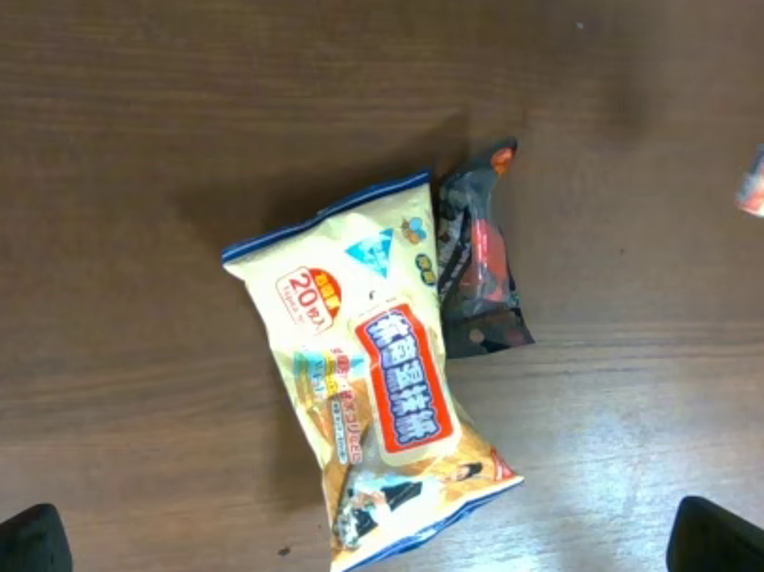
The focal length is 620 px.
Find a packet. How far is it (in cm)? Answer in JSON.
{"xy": [487, 329], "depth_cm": 40.7}
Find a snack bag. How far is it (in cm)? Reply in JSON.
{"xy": [336, 272], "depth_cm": 35.8}
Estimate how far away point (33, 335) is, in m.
0.348
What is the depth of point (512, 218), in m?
0.415
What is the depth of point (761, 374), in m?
0.488
